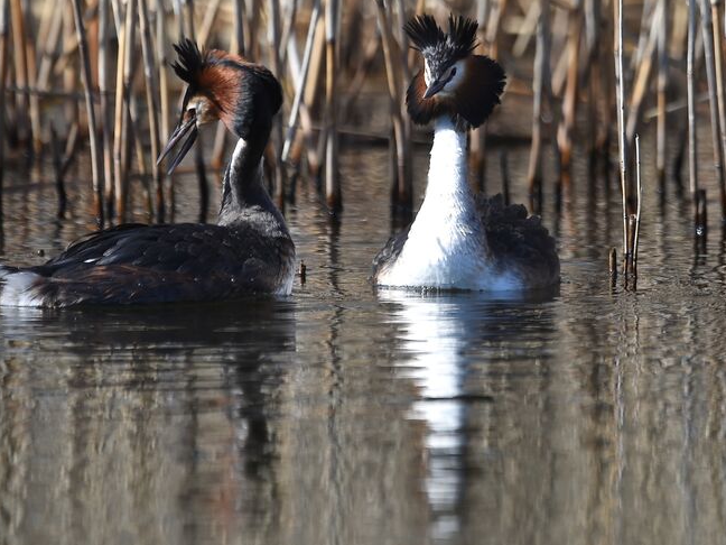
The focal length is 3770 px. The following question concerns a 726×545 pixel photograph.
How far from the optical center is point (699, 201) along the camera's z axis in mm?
19073

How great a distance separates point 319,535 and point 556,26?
2453 cm

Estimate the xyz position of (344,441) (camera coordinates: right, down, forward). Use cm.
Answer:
(-5, 47, 1056)

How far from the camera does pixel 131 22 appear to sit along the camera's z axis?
61.7 feet

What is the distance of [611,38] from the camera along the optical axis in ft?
78.5

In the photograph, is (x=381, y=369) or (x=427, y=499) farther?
(x=381, y=369)

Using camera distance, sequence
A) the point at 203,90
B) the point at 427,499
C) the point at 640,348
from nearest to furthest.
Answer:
the point at 427,499, the point at 640,348, the point at 203,90

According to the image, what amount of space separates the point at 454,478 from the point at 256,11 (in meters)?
11.6

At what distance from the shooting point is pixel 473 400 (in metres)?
11.5

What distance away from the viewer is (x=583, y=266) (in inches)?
691

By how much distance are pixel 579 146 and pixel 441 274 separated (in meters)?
9.98

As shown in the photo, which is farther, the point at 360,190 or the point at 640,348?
the point at 360,190

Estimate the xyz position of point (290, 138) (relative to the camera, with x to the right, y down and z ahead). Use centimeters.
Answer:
(-42, -77, 2174)

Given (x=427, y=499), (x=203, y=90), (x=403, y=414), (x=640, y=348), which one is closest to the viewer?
(x=427, y=499)

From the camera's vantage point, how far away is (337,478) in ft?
32.1

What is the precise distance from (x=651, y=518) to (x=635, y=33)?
24.0 m

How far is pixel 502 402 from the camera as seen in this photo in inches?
453

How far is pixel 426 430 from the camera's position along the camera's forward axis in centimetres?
1078

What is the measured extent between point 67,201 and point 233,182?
16.1 ft

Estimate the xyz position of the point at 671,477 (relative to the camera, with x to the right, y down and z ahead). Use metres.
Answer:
(0.80, 0.53, 9.79)

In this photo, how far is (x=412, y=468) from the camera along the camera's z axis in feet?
32.6

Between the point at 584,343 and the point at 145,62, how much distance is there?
601 cm

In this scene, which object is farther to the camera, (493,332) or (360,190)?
(360,190)
